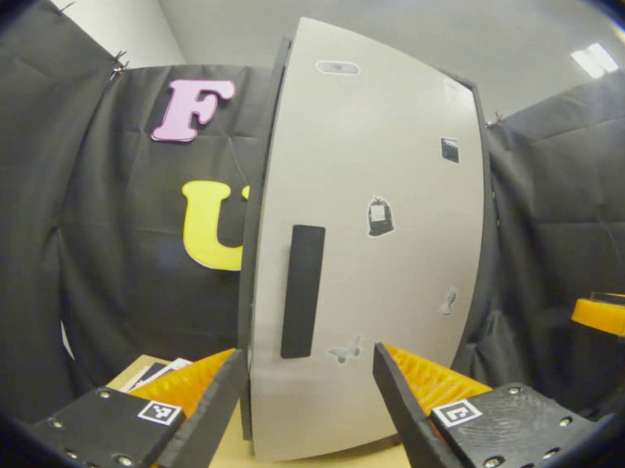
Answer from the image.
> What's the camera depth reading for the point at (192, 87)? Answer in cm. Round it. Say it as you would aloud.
eighty-three centimetres
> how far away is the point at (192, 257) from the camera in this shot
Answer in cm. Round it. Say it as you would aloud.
seventy-eight centimetres
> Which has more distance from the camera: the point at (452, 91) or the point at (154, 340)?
the point at (154, 340)
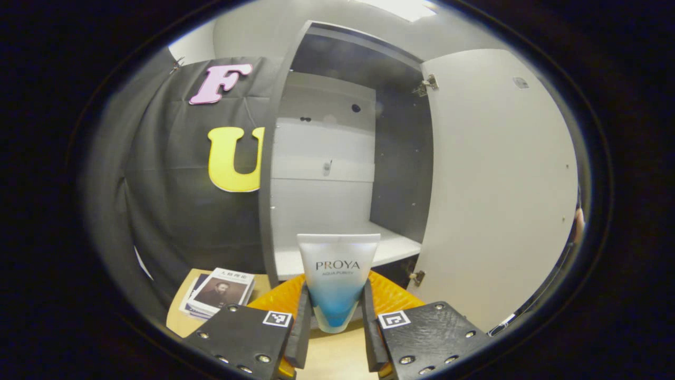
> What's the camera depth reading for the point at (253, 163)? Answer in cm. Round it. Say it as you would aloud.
fifty-eight centimetres
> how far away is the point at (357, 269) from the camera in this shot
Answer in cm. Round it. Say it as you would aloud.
ten centimetres
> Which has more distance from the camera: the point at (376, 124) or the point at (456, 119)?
the point at (376, 124)
